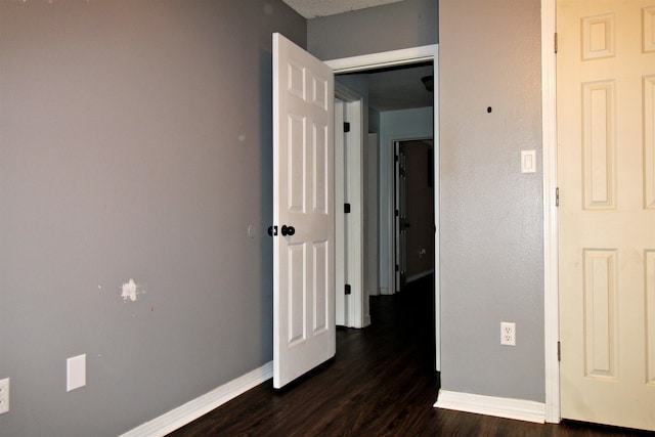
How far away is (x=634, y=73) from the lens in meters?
2.25

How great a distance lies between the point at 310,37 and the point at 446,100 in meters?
1.35

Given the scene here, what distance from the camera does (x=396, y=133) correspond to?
6336 millimetres

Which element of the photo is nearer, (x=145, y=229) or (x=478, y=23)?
(x=145, y=229)

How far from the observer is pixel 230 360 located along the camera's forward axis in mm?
2660

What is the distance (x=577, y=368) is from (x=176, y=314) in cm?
190

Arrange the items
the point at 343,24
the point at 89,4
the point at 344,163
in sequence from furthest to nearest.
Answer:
the point at 344,163 > the point at 343,24 > the point at 89,4

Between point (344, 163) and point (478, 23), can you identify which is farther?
point (344, 163)

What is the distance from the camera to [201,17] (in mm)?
2473

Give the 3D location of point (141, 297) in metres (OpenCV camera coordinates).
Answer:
(-0.79, 0.34, 2.12)

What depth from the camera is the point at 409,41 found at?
314cm

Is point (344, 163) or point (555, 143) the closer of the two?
point (555, 143)

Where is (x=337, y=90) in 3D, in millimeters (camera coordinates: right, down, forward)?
(77, -1018, 3938)

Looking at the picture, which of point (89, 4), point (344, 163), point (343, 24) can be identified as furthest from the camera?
point (344, 163)

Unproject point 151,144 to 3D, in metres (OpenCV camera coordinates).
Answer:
(-0.77, -0.32, 2.17)

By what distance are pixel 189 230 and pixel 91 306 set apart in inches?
24.2

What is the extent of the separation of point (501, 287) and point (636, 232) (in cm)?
64

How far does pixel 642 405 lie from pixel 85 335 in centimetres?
239

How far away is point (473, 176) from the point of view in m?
2.54

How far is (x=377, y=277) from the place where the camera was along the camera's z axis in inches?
226

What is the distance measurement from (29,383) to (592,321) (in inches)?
92.0

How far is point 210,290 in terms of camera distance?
8.25 ft

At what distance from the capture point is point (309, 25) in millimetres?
3512
